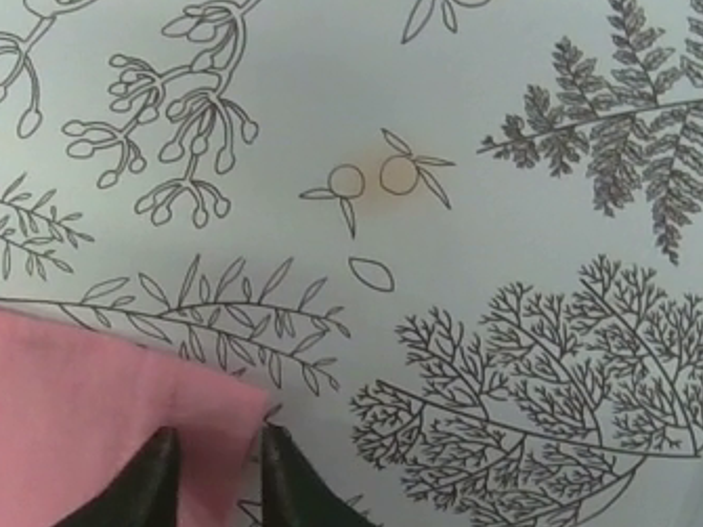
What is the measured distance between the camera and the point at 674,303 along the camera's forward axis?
0.157m

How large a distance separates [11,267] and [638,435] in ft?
0.391

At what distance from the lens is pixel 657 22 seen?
148 mm

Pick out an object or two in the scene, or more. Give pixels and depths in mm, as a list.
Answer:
- worktop (181,36): 138 mm

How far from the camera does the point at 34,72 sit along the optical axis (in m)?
0.136

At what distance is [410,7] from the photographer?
0.142m

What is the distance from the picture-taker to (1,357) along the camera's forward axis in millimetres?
141

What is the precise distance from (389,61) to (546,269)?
0.046 metres

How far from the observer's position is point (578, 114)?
0.149 m

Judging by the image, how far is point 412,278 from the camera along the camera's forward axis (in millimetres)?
150

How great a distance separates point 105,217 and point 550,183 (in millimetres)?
77

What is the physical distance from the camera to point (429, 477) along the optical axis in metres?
0.156

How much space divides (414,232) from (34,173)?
67 millimetres

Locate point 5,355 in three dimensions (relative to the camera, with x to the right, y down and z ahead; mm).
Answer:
(-62, 16, 141)

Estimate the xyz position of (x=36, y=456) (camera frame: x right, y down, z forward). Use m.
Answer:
(-0.058, 0.036, 0.145)
